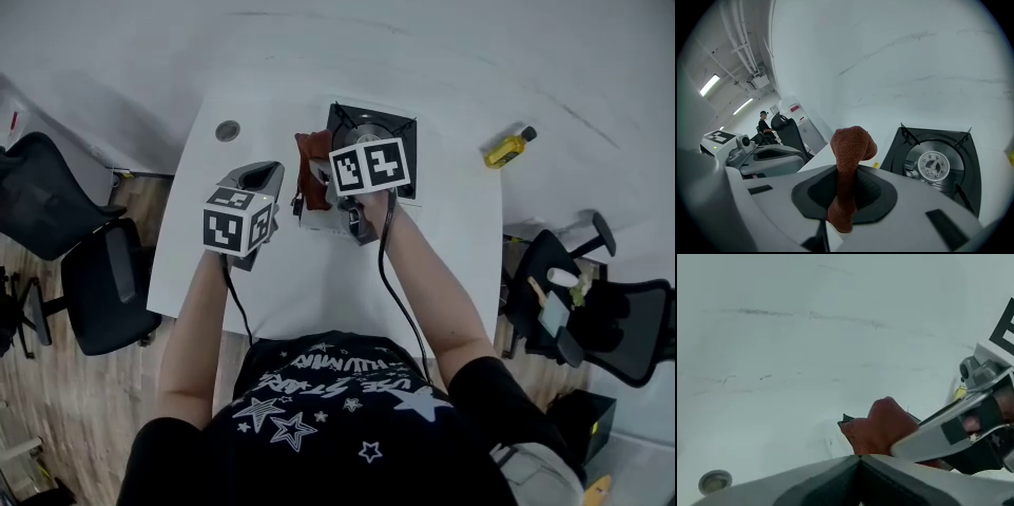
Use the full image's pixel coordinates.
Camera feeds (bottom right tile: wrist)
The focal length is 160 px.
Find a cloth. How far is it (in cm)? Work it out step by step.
Position in the image: (883, 423)
Edges: (853, 445), (907, 414)
Apparent size = √((907 − 853)² + (445 − 414)²) = 62 px
Physical size ≈ 6.8 cm
Depth = focal length × physical size ÷ apparent size = 160 × 6.8 ÷ 62 = 17.5 cm
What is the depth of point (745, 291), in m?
0.254
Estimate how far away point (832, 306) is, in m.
0.331
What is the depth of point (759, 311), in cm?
27.5
